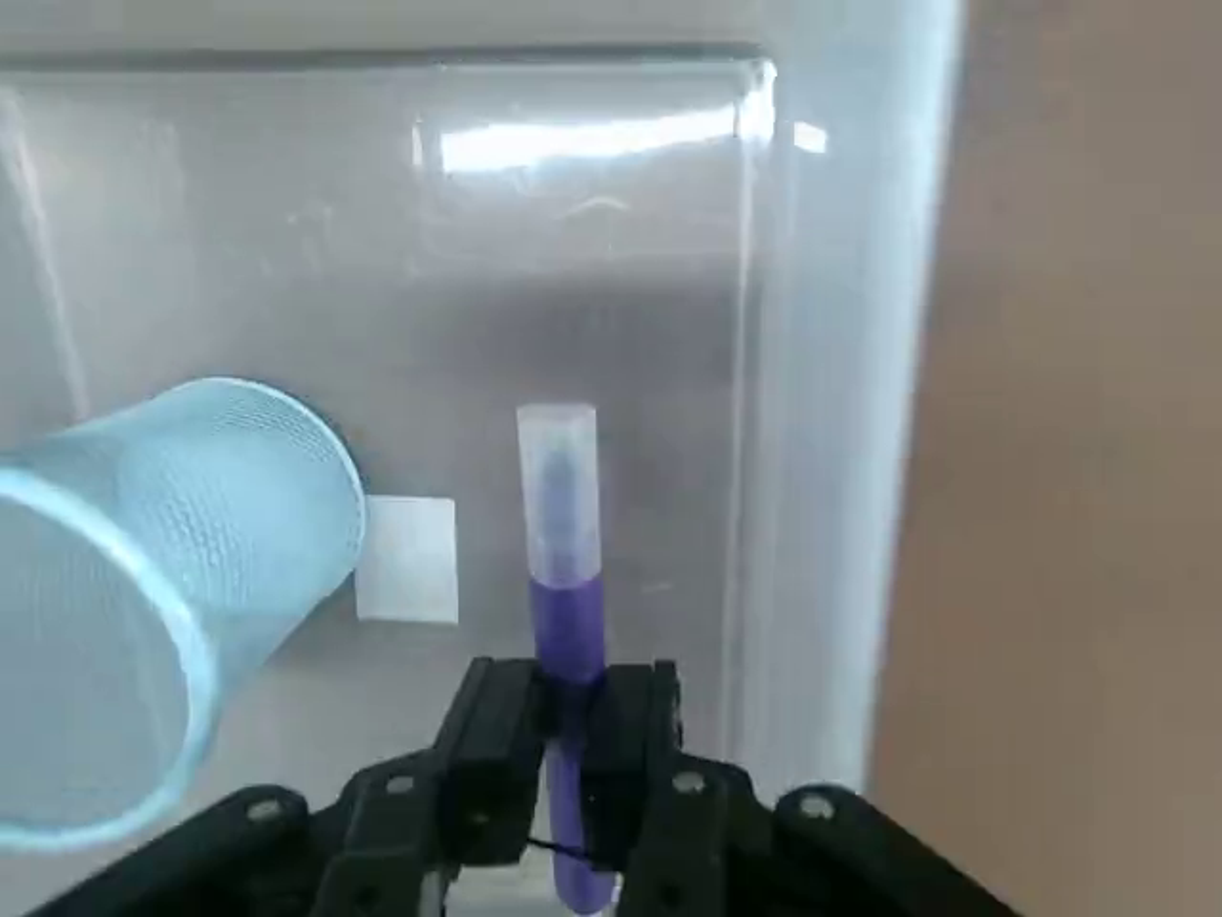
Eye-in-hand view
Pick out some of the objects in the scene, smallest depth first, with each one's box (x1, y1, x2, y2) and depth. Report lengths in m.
- blue mesh cup: [0, 378, 365, 850]; 0.155 m
- clear plastic bin: [0, 0, 959, 804]; 0.212 m
- white paper square: [355, 495, 458, 623]; 0.247 m

